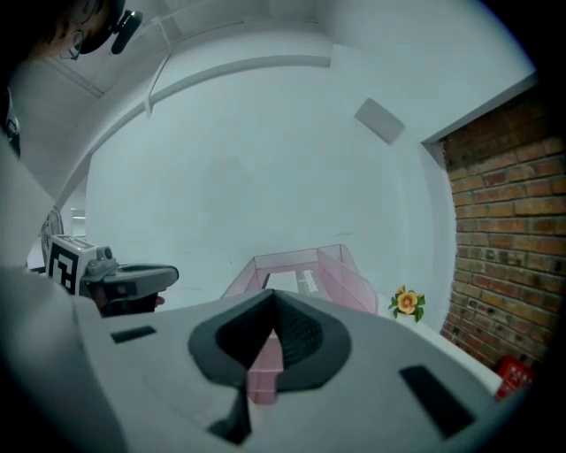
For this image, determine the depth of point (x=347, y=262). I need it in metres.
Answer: 0.412
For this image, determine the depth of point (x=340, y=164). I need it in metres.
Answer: 0.500
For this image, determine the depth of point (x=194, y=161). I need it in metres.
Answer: 0.503
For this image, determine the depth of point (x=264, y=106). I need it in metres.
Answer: 0.500
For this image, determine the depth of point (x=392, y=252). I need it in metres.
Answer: 0.497
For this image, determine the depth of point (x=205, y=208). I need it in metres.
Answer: 0.504
